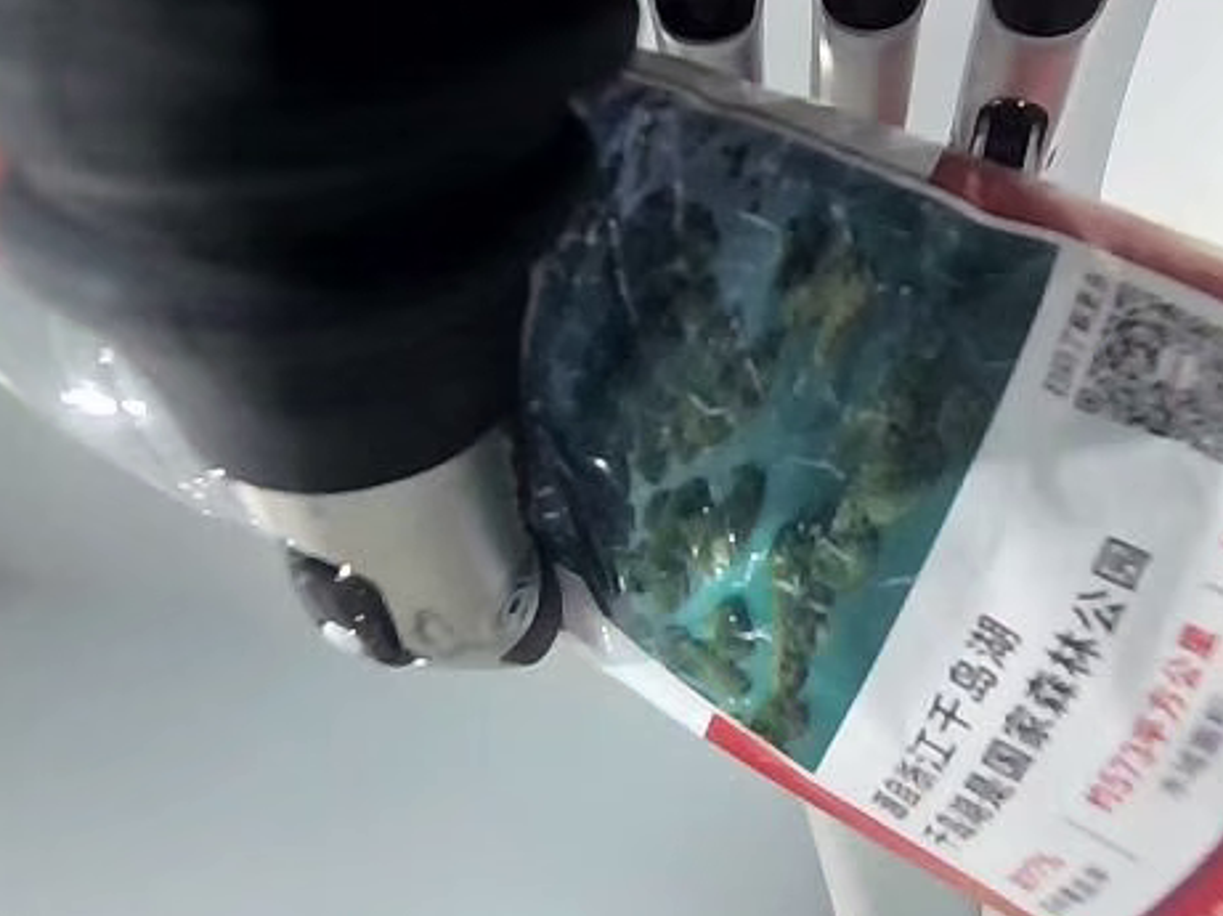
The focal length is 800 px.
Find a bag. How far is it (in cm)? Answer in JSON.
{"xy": [1131, 577], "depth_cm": 6.7}
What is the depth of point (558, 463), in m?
0.078
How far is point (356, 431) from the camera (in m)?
0.060
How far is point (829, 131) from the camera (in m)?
0.082
